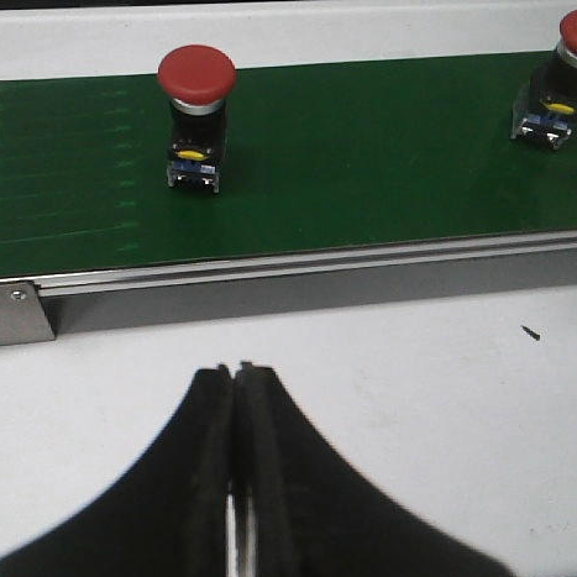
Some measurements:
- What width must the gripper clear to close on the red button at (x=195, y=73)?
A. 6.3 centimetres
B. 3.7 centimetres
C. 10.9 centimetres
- B.
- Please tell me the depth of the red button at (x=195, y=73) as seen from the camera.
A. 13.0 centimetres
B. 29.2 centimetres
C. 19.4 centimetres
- B.
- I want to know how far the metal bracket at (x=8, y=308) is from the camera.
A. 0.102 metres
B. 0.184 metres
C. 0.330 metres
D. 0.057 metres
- C.
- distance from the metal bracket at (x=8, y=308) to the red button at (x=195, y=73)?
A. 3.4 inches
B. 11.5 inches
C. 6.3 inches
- C.
